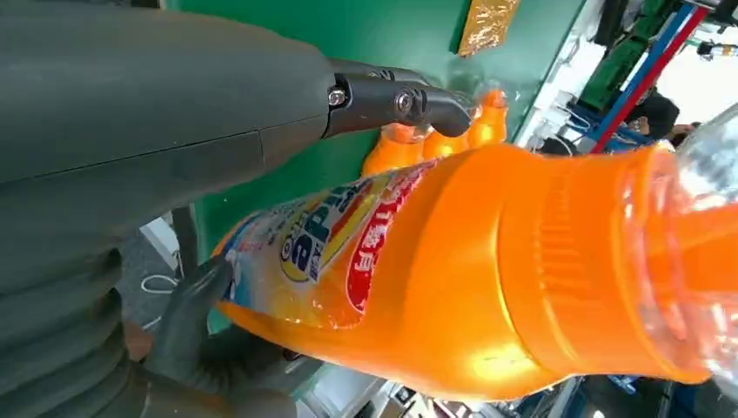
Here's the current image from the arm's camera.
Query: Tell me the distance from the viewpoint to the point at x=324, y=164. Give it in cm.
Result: 36.8 cm
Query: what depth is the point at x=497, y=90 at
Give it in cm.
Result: 54.8 cm
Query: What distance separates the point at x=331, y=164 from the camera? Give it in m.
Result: 0.376 m
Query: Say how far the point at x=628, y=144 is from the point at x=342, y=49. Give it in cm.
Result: 259.6 cm
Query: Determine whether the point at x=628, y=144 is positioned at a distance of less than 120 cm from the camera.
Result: nope
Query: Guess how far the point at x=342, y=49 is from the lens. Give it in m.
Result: 0.301 m
